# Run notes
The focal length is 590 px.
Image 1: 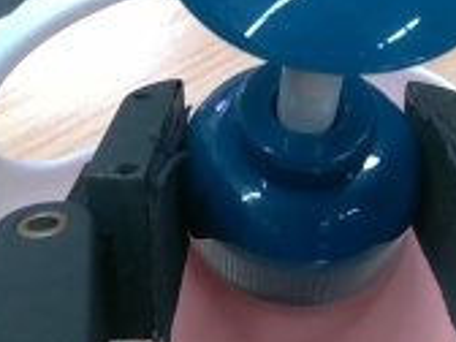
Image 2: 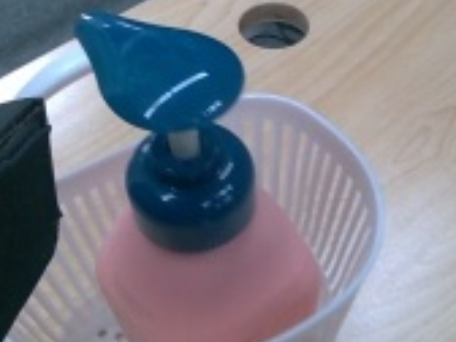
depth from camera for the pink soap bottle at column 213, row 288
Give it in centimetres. 18.0 cm
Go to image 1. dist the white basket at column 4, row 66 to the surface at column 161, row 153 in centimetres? 4.2 cm
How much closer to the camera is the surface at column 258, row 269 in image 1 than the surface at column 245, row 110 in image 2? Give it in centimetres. 15.2 cm
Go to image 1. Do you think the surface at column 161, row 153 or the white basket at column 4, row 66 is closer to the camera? the surface at column 161, row 153
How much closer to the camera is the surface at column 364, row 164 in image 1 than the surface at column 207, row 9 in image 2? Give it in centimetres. 33.0 cm
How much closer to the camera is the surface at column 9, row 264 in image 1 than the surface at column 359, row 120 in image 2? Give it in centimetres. 28.0 cm
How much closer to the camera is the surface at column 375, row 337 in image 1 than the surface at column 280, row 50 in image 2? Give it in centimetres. 29.2 cm
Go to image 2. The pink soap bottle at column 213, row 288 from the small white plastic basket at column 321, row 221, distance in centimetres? 8.4 cm
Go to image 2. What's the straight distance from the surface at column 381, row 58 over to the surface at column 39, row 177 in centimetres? 32.2 cm
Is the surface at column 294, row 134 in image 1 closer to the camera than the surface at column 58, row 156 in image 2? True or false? true
